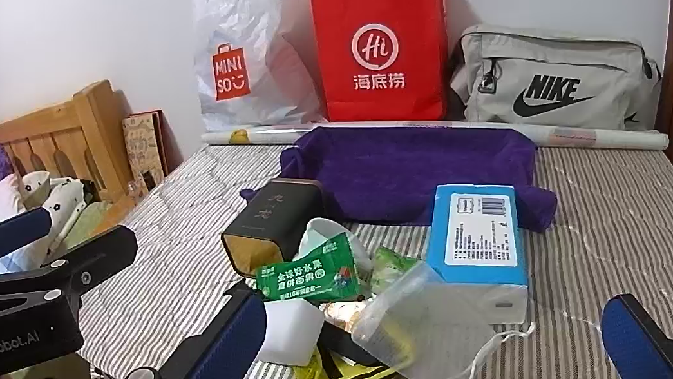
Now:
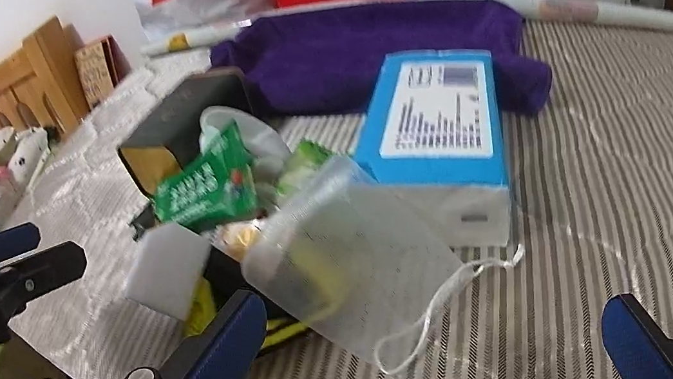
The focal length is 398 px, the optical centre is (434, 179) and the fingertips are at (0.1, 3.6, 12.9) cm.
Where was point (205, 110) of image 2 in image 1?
[308, 218]
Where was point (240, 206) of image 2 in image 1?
[346, 291]
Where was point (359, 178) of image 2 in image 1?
[433, 279]
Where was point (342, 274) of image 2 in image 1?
[417, 339]
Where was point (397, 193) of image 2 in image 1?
[456, 289]
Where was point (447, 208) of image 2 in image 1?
[486, 298]
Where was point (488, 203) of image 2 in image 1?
[513, 295]
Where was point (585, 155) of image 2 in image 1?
[579, 260]
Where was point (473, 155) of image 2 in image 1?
[504, 265]
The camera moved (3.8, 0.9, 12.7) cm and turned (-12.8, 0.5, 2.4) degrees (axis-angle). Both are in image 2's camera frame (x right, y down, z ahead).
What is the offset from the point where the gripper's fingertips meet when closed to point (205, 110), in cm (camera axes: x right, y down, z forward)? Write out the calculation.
Match in image 1: (308, 218)
Lens distortion: too large to triangulate
Estimated depth ≈ 28.9 cm
Right of the camera ≈ -19.1 cm
Down from the camera ≈ -5.8 cm
Offset = (right, down, depth) - fingertips = (-19.1, -5.8, 28.9) - (0.1, 3.6, 12.9) = (-19.2, -9.4, 16.0) cm
Between the fingers? no
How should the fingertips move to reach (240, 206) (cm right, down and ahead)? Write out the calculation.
Match in image 1: (346, 291)
Lens distortion: too large to triangulate
Estimated depth ≈ 21.5 cm
Right of the camera ≈ -11.5 cm
Down from the camera ≈ 1.6 cm
Offset = (right, down, depth) - fingertips = (-11.5, 1.6, 21.5) - (0.1, 3.6, 12.9) = (-11.6, -2.0, 8.6) cm
Between the fingers? no
